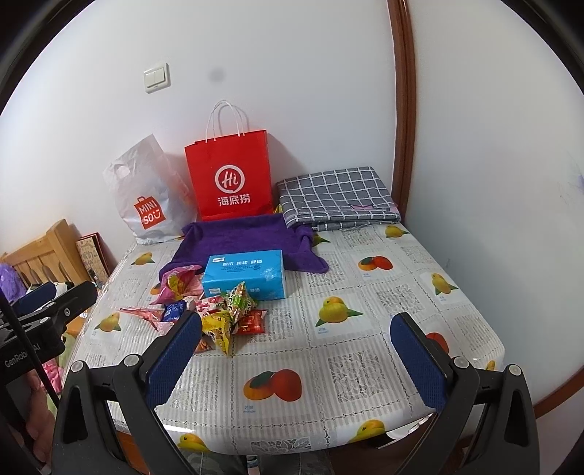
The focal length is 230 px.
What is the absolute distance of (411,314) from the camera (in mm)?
360

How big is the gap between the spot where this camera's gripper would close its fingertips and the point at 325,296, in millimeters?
303

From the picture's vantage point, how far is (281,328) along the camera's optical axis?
0.36m

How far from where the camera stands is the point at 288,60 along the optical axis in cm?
50.2

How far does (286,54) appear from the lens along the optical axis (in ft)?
1.61

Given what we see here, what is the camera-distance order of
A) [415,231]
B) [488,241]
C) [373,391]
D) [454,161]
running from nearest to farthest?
[373,391]
[488,241]
[454,161]
[415,231]

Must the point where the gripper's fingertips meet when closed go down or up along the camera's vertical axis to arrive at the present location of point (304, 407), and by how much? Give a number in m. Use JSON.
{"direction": "down", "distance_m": 0.178}

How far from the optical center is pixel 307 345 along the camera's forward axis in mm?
334

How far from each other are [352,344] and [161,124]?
79.1 centimetres

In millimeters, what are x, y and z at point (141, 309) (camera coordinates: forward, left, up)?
(366, 316, -124)

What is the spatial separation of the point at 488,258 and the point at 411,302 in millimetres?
286

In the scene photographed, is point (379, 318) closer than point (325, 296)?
Yes

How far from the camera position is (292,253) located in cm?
53.6

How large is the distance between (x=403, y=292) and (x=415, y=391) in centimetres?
20.7

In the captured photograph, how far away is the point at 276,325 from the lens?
37.2cm

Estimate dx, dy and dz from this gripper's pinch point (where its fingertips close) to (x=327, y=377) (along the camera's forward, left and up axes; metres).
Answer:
(0.156, -0.044, -0.150)

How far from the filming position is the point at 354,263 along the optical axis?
49.7 cm

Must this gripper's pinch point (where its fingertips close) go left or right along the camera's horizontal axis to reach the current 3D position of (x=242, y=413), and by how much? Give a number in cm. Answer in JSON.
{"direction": "left", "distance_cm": 7.5}

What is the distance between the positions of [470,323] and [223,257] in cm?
51.4

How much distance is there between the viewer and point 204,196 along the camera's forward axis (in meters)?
0.61

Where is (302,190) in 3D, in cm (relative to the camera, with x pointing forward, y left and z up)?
(70.0, -1.9, 18.3)

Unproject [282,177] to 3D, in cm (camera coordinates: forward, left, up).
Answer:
(73.2, 4.8, 23.8)

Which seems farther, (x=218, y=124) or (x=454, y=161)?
(x=218, y=124)

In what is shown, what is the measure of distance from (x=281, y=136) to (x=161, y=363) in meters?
0.71

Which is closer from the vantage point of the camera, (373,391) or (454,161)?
(373,391)

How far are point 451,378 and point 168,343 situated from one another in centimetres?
10.9

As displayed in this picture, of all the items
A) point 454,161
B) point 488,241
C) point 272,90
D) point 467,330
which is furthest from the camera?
point 272,90
